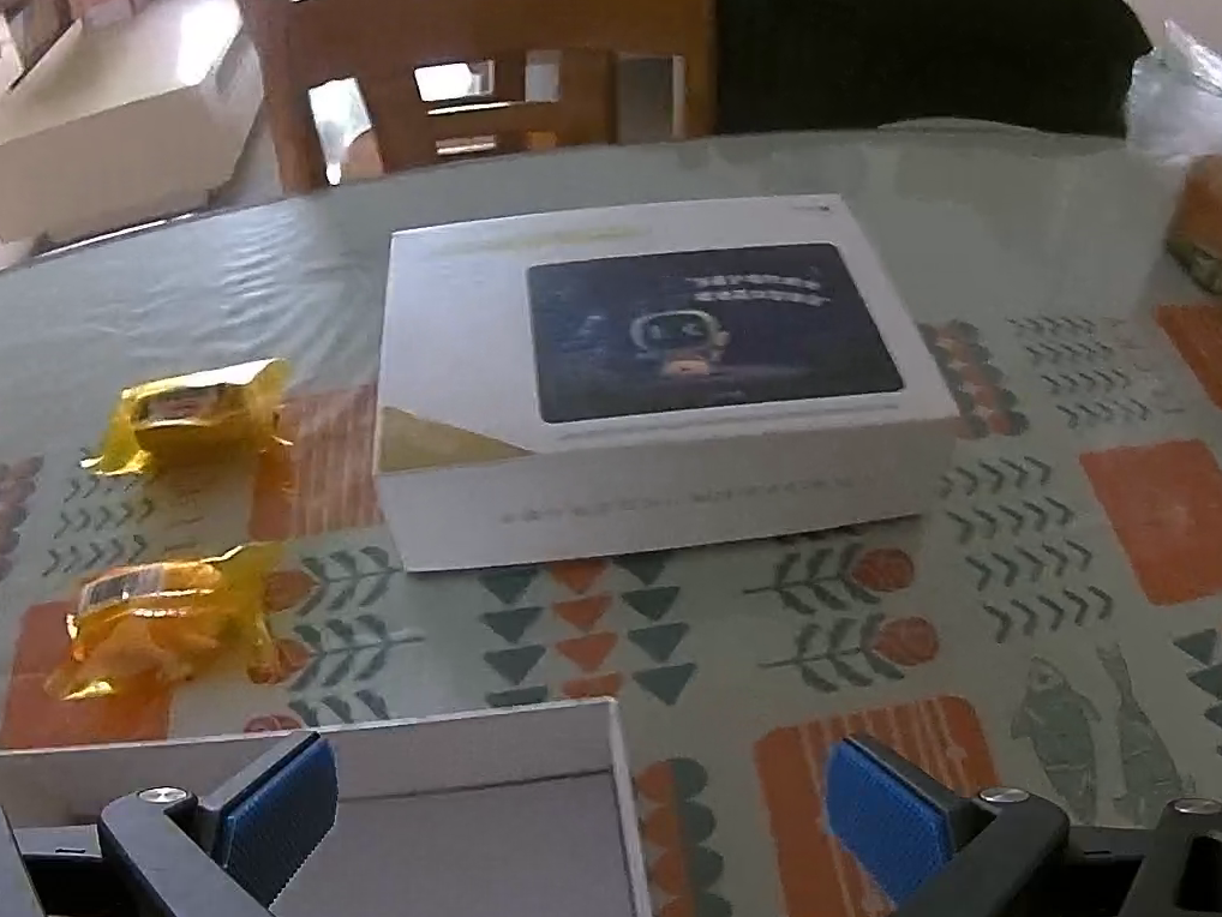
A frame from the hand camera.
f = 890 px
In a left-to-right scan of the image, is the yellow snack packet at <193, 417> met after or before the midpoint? Before.
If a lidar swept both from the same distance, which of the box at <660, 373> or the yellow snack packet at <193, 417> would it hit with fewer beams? The yellow snack packet.
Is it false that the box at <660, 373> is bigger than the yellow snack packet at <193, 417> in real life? No.
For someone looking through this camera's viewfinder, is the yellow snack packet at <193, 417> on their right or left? Left.
